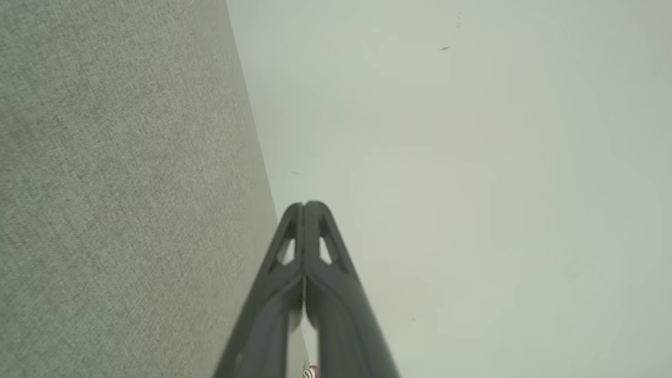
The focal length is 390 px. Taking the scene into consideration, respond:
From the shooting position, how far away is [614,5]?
453mm

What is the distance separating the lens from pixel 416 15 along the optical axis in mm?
441

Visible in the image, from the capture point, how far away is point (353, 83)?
0.48 metres

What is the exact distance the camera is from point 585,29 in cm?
46.4

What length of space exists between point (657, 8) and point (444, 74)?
23.8cm

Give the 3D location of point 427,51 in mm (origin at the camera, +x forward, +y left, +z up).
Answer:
(461, -106, 159)

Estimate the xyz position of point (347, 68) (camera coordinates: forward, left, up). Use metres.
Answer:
(0.473, -0.015, 0.145)

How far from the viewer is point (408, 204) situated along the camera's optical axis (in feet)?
1.90

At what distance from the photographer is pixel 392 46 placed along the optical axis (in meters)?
0.46

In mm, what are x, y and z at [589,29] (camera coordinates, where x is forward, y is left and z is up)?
(464, -289, 183)

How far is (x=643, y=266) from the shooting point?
0.60 m

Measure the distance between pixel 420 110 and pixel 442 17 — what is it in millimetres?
107

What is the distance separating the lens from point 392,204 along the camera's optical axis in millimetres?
578

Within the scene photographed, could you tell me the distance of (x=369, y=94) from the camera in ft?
1.60

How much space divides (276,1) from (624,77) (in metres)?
0.42

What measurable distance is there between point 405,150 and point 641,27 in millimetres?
293

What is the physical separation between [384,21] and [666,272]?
0.56 metres
